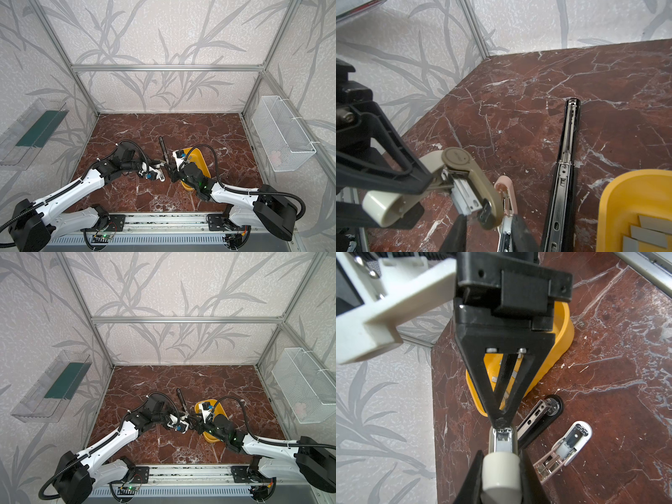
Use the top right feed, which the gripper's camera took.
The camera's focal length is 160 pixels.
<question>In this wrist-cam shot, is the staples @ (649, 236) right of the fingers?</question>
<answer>yes</answer>
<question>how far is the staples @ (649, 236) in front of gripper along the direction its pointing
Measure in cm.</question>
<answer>Something like 3.7 cm.</answer>
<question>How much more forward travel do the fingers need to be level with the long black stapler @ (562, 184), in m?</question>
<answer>Around 0.101 m to go.</answer>
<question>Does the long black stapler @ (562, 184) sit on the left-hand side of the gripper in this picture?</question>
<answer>no</answer>
